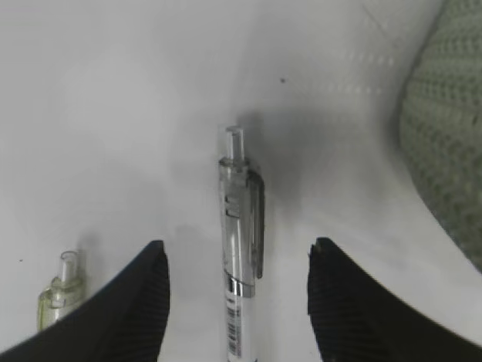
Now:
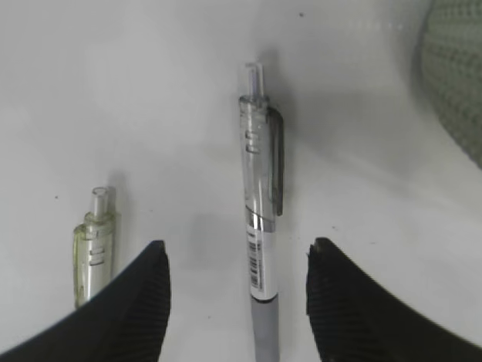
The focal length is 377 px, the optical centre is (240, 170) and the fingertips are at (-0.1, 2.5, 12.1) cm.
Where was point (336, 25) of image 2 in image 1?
[318, 89]
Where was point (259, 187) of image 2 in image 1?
[238, 252]
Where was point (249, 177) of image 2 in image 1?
[228, 242]
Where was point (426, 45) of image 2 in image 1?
[405, 114]
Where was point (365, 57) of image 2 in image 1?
[345, 120]
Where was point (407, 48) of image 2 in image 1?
[385, 111]
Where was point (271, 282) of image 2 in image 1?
[250, 349]
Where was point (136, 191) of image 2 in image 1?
[109, 254]
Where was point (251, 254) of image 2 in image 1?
[230, 320]
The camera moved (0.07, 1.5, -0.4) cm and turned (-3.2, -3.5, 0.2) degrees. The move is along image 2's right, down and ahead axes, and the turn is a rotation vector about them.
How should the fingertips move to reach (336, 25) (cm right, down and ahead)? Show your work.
Same point in image 1: (318, 89)
Lens distortion: small
Without the rotation = (318, 89) rotated by (3.2, 3.5, -0.2) degrees = (343, 65)
Shift in y = 65 - 25 = 40 px
Pixels from centre = 65 - 170 = -105 px
Depth = (focal length * move down - pixels from centre * move ahead) / shift = (377 * 1.5 - (-105) * (-0.4)) / 40 = (565.5 - 42) / 40 = 523.5 / 40 = 13.1 cm
Right of the camera = (x - centre x) * depth / focal length = (336 - 240) * 13.1 / 377 = 3.3 cm
Down from the camera = (y - centre y) * depth / focal length = (25 - 170) * 13.1 / 377 = -5.0 cm
From the fingertips = (right, down, depth) - fingertips = (3.3, -5.0, 13.1) - (-0.1, 2.5, 12.1) = (3.4, -7.5, 1.0) cm
Between the fingers? no
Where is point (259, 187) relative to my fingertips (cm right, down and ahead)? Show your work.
Same point in image 1: (238, 252)
Lens distortion: small
Without the rotation = (238, 252) rotated by (3.2, 3.5, -0.2) degrees = (261, 230)
Shift in y = 230 - 187 = 43 px
Pixels from centre = 230 - 170 = 60 px
Depth = (focal length * move down - pixels from centre * move ahead) / shift = (377 * 1.5 - 60 * (-0.4)) / 43 = (565.5 - (-24)) / 43 = 589.5 / 43 = 13.7 cm
Right of the camera = (x - centre x) * depth / focal length = (259 - 240) * 13.7 / 377 = 0.7 cm
Down from the camera = (y - centre y) * depth / focal length = (187 - 170) * 13.7 / 377 = 0.6 cm
From the fingertips = (right, down, depth) - fingertips = (0.7, 0.6, 13.7) - (-0.1, 2.5, 12.1) = (0.8, -1.9, 1.6) cm
Between the fingers? no
